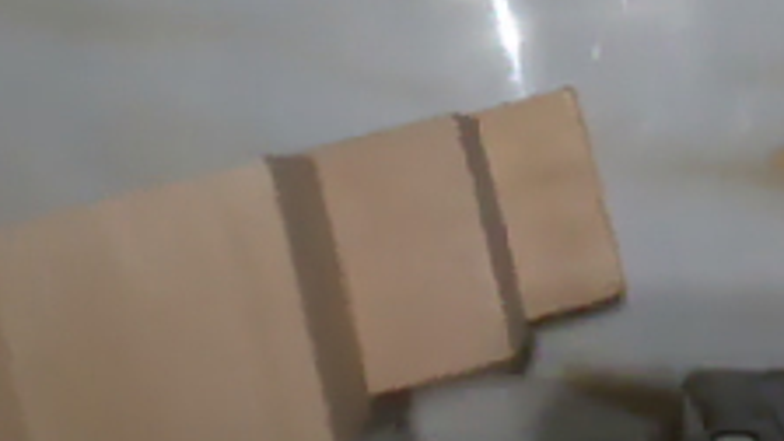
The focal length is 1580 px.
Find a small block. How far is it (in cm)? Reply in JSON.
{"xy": [418, 232], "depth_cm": 30.8}
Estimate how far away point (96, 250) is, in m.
0.27
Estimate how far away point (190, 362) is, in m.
0.27
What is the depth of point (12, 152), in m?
0.41
